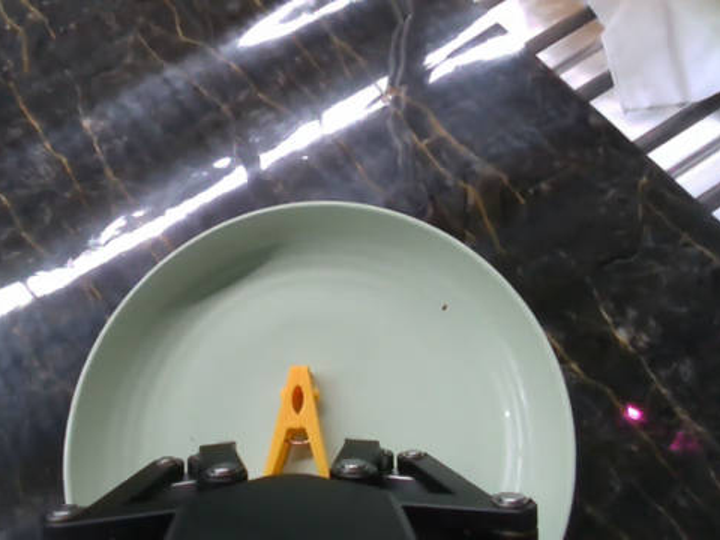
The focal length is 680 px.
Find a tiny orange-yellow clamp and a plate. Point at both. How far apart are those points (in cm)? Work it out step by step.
Tiny orange-yellow clamp: pixel (297, 425), depth ~ 27.9 cm
Plate: pixel (327, 285), depth ~ 31.3 cm
Difference across the image ~ 5.8 cm
Depth difference = 31.3 - 27.9 = 3.4 cm
Straight-line distance = sqrt(difference across the image**2 + depth difference**2) = sqrt(5.8**2 + 3.4**2) = 6.7 cm
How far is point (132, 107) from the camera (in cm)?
38.5
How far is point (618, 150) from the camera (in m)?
0.326
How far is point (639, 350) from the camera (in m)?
0.286
